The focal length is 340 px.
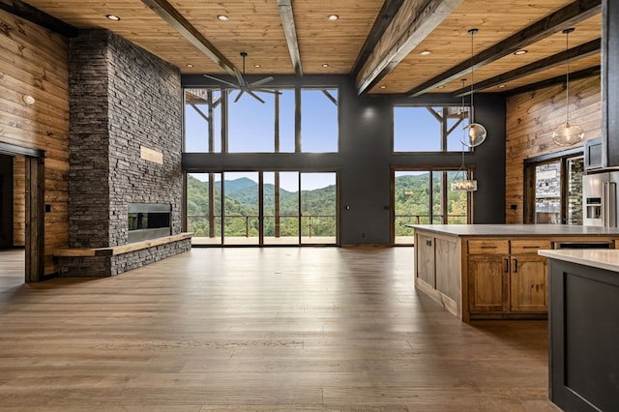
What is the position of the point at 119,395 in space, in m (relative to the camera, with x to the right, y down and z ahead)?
(-1.18, 1.17, 2.10)

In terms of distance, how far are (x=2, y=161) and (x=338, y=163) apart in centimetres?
932

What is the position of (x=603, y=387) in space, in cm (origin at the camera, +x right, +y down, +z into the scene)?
(146, 90, 169)

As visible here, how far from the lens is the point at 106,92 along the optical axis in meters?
5.77

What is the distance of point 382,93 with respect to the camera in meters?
9.08

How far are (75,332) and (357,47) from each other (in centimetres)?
679

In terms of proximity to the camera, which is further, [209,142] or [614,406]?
[209,142]

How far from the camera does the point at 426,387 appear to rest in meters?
2.18

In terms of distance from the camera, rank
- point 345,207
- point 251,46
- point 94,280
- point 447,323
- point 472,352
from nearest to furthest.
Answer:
point 472,352 < point 447,323 < point 94,280 < point 251,46 < point 345,207

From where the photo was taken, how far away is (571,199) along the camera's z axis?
23.1 ft

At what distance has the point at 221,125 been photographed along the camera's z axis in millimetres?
9344

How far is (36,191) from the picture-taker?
5199mm

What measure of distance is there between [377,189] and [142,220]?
579 cm

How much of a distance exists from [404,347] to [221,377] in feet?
4.74

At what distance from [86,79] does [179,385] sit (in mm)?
5666

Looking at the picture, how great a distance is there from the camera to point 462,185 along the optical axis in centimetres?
715

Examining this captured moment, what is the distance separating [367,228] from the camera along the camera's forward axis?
9195mm

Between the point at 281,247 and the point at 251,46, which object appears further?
the point at 281,247

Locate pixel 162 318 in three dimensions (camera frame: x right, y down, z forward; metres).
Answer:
(-1.51, 1.16, 3.48)

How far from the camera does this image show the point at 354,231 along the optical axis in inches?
362

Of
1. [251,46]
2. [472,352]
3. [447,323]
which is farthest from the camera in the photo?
[251,46]

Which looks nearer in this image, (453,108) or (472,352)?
(472,352)

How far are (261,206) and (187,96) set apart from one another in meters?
3.68
